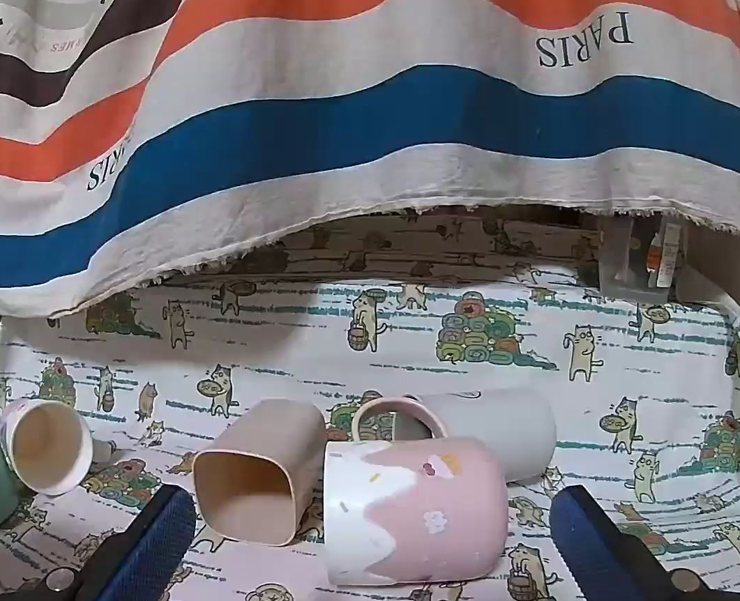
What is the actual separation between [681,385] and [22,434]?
585mm

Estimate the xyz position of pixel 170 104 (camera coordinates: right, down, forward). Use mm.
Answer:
(-154, -160, 288)

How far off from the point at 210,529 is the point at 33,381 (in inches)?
15.40

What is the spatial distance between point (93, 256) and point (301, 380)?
9.09 inches

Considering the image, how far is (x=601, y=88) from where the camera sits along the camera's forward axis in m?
0.303

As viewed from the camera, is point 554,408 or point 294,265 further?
point 294,265

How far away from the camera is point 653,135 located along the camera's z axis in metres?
0.270

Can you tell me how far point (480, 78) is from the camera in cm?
29.9

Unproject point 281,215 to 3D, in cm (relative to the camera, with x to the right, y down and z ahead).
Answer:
(-6.8, -6.7, 32.2)

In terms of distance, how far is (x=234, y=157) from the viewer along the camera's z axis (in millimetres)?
292

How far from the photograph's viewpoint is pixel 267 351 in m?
0.398

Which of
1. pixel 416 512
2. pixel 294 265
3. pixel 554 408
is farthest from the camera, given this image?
pixel 294 265

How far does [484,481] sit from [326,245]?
0.378 m

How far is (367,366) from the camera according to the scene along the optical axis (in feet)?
1.260

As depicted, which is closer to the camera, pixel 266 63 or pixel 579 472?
pixel 266 63

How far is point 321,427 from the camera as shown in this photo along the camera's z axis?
30.5cm

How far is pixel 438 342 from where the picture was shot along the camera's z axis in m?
0.372

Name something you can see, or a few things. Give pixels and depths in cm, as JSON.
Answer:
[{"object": "pink mug", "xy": [415, 514], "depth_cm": 18.2}, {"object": "tan square cup", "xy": [255, 479], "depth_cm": 28.7}, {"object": "gray cup", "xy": [492, 429], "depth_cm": 28.5}]
